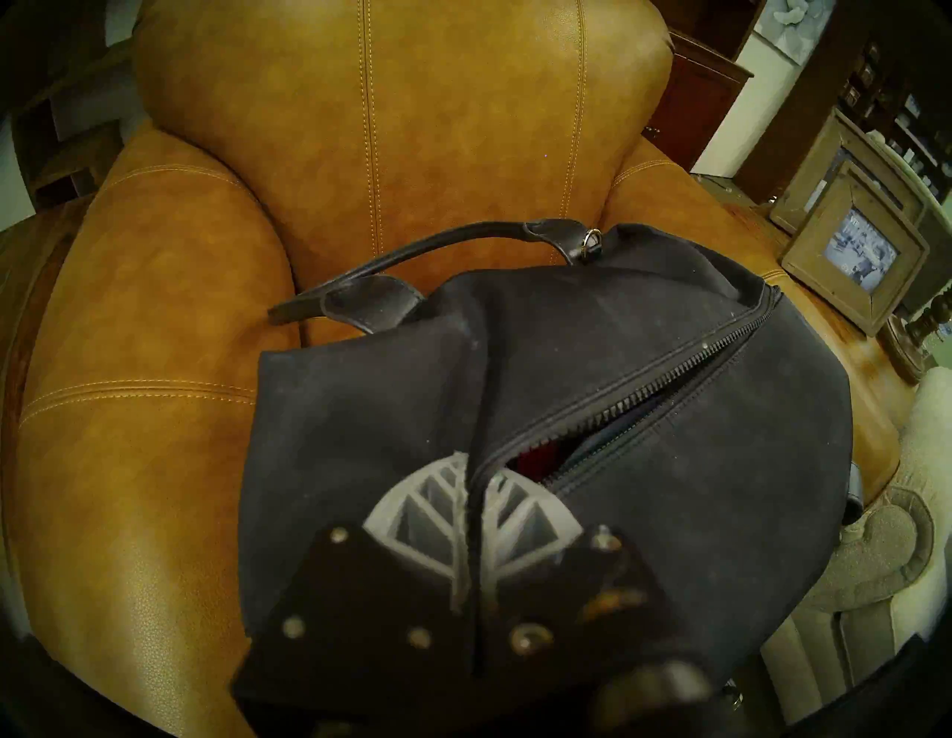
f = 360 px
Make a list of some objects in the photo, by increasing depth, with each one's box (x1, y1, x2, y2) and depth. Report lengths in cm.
brown leather armchair: [3, 0, 898, 736], 36.4 cm
brown wooden cabinet: [643, 30, 752, 170], 123.9 cm

